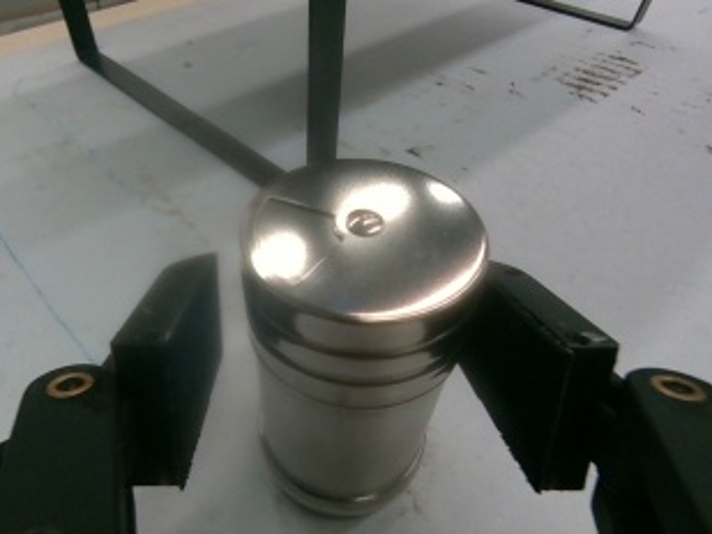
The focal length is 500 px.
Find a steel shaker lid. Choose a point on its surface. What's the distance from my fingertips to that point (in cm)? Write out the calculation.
Where the fingertips would meet: at (333, 309), depth ~ 11.4 cm
Steel shaker lid: at (367, 235), depth ~ 7.1 cm
Forward = object depth - fingertip depth = 7.1 - 11.4 = -4.3 cm
Right of the fingertips ~ 0.1 cm
Down from the fingertips ~ -1.3 cm
Total distance = sqrt(forward**2 + right**2 + down**2) = sqrt((-4.3)**2 + 0.1**2 + (-1.3)**2) = 4.5 cm
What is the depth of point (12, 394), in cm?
15.1
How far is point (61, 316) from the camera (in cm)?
17.1
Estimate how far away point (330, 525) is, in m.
0.126
